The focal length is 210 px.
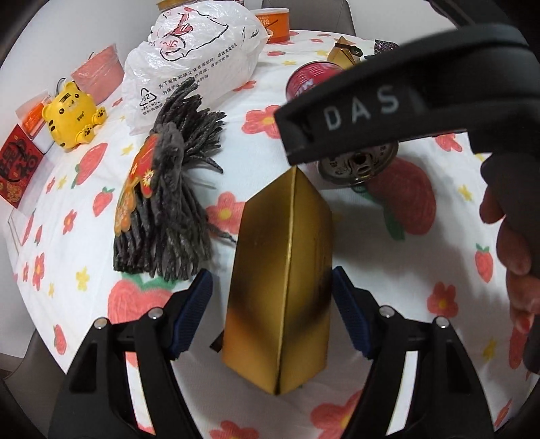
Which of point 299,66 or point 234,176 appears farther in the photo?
point 299,66

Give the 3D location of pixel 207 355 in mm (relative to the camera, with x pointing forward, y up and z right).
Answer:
(103, -84, -39)

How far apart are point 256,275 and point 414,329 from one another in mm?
76

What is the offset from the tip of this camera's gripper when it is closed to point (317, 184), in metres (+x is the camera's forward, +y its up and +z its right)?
(0.021, 0.060, 0.035)

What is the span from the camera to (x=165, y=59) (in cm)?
12.3

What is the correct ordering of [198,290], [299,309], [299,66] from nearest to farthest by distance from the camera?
[299,309] < [198,290] < [299,66]

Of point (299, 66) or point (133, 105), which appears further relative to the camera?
point (299, 66)

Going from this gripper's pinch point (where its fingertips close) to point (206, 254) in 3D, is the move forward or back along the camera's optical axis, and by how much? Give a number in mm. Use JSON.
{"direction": "back", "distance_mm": 23}

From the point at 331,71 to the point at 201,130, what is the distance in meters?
0.11

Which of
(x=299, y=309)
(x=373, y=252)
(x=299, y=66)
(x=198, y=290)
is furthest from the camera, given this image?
(x=299, y=66)

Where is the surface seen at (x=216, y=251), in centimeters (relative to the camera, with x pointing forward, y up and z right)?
(13.4, -2.2, -3.6)

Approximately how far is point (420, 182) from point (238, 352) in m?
0.19

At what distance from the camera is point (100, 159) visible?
20.1cm

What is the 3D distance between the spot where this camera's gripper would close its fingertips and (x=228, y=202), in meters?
0.06

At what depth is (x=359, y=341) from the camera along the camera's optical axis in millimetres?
68

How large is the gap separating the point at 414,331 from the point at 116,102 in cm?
53.0

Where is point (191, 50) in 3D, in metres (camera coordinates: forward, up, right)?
(0.127, 0.148, -0.070)

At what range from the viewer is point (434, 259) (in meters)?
0.12

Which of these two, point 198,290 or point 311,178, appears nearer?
point 198,290

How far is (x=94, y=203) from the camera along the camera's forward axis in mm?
167

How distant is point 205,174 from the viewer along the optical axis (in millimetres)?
164

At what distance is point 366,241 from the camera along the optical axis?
0.13 m

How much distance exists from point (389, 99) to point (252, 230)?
85mm

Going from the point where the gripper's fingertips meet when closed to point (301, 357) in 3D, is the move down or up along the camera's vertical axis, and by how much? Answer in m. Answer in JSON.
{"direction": "down", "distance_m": 0.021}

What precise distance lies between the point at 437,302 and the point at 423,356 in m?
0.07

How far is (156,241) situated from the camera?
0.10 m

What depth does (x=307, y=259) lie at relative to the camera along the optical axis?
85mm
